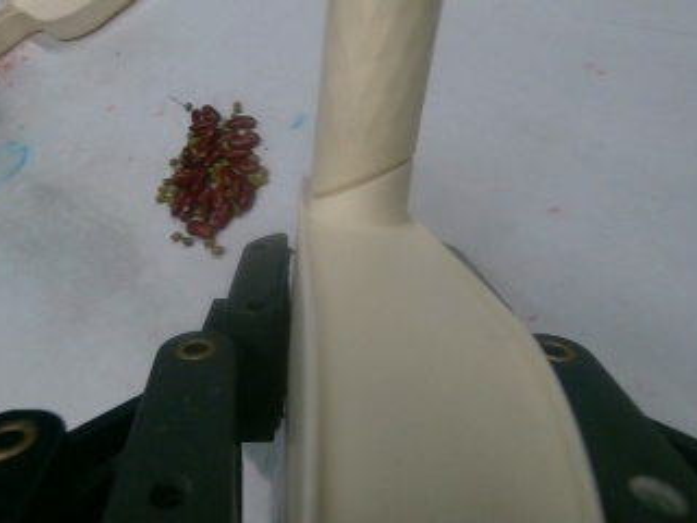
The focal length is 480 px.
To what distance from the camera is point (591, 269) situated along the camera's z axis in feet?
0.562

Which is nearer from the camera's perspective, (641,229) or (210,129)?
(641,229)

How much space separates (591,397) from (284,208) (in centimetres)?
16.8

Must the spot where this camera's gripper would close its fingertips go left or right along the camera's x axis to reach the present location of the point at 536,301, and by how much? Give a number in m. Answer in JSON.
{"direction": "right", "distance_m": 0.065}

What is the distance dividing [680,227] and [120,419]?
185 mm

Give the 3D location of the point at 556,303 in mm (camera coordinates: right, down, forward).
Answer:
(70, 14, 167)

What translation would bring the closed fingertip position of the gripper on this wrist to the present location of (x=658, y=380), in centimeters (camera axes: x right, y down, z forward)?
(9.3, 2.9, 3.6)

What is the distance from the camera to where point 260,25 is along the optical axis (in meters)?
0.303

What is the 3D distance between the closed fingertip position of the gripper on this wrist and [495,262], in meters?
0.086

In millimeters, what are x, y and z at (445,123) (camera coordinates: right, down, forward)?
(44, -64, 222)

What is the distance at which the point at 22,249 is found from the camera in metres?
0.240

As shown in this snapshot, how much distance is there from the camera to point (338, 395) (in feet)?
0.229

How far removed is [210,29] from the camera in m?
0.315

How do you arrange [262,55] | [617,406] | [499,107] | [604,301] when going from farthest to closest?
[262,55] → [499,107] → [604,301] → [617,406]

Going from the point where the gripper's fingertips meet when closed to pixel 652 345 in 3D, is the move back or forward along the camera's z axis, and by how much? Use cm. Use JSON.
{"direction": "forward", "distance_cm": 4.2}

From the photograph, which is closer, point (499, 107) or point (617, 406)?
point (617, 406)

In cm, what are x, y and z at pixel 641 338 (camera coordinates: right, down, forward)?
(9.2, 2.4, 15.6)

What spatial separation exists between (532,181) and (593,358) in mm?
135

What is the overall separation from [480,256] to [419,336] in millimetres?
111

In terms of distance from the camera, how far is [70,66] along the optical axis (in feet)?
1.099

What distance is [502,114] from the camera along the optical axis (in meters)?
0.218

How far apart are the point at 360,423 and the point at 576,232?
0.470ft

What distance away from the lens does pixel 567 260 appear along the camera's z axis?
175mm

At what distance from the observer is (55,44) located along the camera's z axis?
0.360m

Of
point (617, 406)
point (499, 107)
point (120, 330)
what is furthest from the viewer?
point (499, 107)

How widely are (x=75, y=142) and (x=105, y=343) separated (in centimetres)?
15.3

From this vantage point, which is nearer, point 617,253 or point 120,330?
point 617,253
